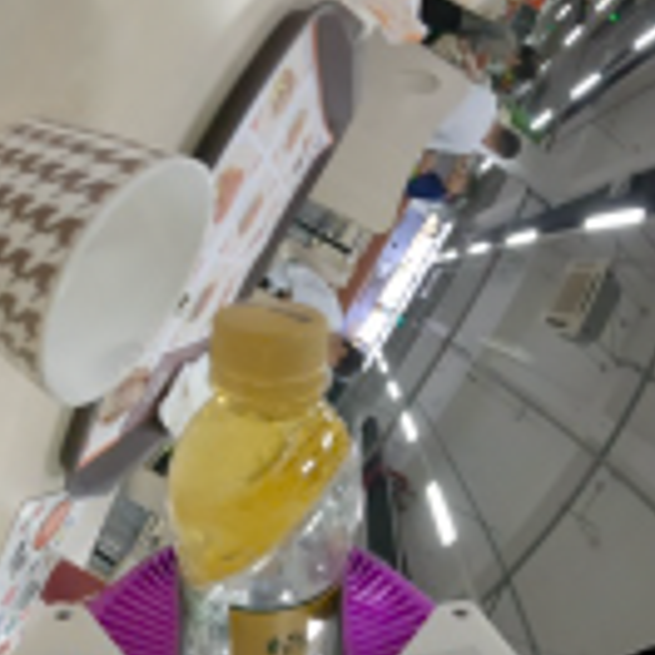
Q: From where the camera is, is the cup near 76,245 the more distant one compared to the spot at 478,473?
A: nope
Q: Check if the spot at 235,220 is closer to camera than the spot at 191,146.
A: nope
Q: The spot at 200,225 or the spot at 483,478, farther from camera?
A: spot at 483,478
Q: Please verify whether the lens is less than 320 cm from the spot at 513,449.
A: nope
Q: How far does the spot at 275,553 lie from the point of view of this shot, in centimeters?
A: 8.9
